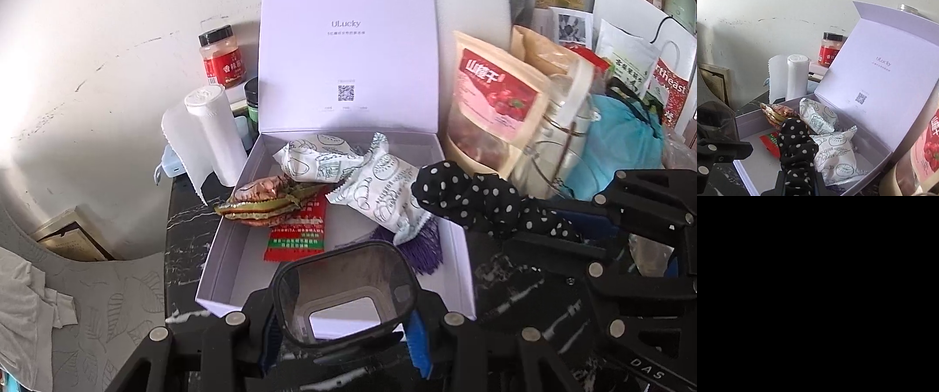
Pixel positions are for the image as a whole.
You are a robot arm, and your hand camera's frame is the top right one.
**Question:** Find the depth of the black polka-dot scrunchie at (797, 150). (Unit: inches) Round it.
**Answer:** 5 inches

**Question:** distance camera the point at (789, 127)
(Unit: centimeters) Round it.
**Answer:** 14 centimeters

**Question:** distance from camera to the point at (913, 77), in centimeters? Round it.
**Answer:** 29 centimeters

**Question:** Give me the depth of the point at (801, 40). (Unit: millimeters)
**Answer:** 630 millimeters

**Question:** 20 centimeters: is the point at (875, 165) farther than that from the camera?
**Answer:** yes

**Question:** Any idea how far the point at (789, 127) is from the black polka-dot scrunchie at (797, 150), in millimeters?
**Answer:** 28 millimeters

